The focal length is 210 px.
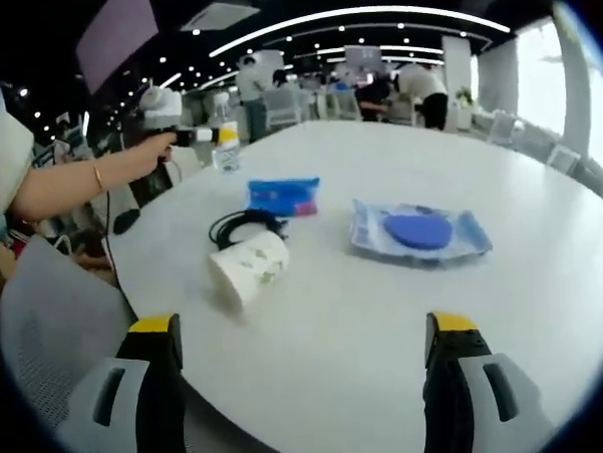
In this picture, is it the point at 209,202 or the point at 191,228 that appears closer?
the point at 191,228

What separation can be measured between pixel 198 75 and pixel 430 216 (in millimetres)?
5991

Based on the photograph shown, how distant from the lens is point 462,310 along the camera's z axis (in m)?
0.174

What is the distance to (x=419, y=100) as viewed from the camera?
1962 millimetres

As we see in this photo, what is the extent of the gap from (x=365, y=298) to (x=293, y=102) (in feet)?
9.060

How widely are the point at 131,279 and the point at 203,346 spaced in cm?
21.1

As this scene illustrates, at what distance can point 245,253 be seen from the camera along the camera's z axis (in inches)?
8.47

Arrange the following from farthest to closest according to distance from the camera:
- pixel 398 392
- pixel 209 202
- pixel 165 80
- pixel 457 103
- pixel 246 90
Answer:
pixel 165 80
pixel 246 90
pixel 457 103
pixel 209 202
pixel 398 392

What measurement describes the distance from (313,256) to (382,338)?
14.1 cm

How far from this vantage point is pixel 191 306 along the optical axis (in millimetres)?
232

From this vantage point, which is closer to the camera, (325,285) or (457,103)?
(325,285)

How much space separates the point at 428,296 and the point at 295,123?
9.083 ft

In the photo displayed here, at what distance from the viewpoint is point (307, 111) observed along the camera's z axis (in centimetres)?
295.0

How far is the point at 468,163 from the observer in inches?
19.09

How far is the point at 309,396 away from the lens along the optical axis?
0.465ft

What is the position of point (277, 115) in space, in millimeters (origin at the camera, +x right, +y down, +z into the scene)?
(-317, -1471, 2533)

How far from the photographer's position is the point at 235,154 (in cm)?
38.0

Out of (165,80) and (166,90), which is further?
(165,80)

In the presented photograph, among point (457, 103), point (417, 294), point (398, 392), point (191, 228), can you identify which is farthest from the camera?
point (457, 103)

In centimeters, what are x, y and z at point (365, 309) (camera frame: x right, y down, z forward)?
(6.8, 8.8, 20.7)

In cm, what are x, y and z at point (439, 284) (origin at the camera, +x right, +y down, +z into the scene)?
(16.6, 7.0, 21.0)

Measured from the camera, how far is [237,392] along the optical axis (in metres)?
0.147

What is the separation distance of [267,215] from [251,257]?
0.141 m
